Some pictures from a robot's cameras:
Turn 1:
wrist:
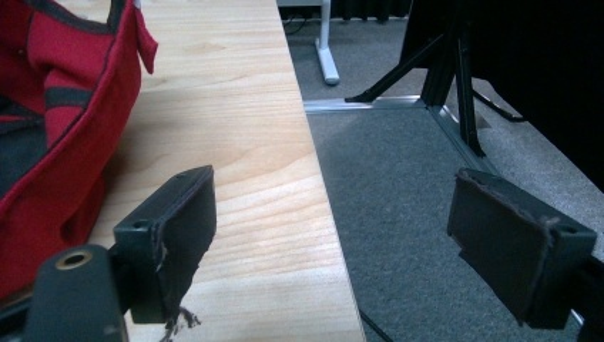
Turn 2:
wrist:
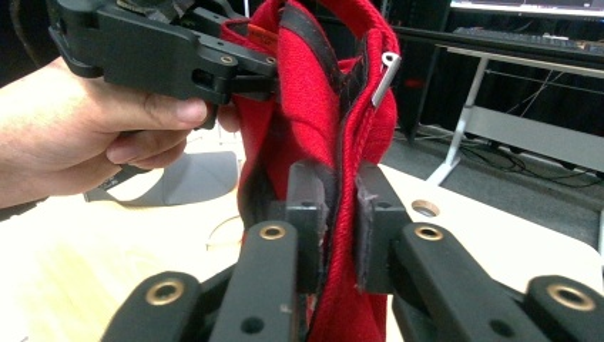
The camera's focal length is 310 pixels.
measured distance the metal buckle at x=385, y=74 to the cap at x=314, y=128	3 centimeters.
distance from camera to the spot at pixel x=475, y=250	47 centimeters.
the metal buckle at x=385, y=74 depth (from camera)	9 centimeters.
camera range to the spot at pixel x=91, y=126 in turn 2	14 centimeters.
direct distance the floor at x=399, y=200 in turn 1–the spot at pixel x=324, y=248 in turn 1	88 centimeters.
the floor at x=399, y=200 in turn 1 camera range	97 centimeters.
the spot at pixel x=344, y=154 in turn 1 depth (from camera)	112 centimeters.
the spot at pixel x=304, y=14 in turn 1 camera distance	205 centimeters.
